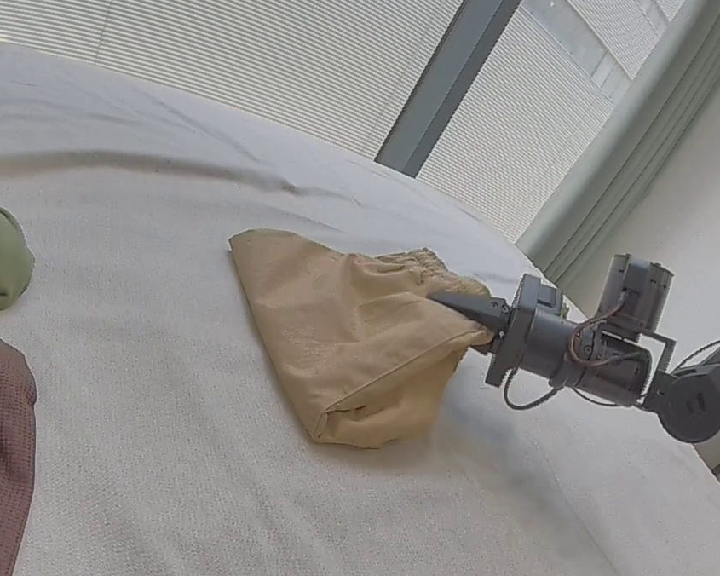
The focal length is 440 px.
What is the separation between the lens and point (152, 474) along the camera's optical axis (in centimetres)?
21.1

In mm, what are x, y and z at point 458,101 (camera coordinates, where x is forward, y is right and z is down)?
(1468, 337, -619)

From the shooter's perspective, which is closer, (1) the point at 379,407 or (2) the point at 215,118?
(1) the point at 379,407

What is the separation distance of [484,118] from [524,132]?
0.659ft

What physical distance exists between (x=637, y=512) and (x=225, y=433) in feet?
1.75

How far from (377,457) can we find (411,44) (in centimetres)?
142.6

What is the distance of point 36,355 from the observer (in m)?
0.23

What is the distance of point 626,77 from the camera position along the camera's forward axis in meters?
1.66

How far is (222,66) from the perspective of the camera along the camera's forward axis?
3.850 ft

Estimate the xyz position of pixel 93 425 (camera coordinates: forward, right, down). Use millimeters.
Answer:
(213, -152, 75)

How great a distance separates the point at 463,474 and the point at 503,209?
1616 millimetres

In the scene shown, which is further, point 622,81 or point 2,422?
point 622,81

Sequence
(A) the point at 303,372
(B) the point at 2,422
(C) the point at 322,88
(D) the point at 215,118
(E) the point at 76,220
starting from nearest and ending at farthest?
(B) the point at 2,422, (A) the point at 303,372, (E) the point at 76,220, (D) the point at 215,118, (C) the point at 322,88

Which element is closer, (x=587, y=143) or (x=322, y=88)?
(x=322, y=88)

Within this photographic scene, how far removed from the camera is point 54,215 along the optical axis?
345 mm

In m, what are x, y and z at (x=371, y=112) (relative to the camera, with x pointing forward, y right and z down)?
(1.483, 0.052, -0.589)

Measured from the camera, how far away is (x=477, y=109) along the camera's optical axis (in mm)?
1525

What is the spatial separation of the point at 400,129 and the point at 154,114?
96.6cm

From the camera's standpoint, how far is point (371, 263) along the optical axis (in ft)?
1.50

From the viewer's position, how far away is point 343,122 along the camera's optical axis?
1459 millimetres

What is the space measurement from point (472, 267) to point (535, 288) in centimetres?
49.0

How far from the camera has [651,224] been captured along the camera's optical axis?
1.85 m

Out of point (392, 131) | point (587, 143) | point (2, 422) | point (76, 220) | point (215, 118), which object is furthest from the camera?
point (587, 143)
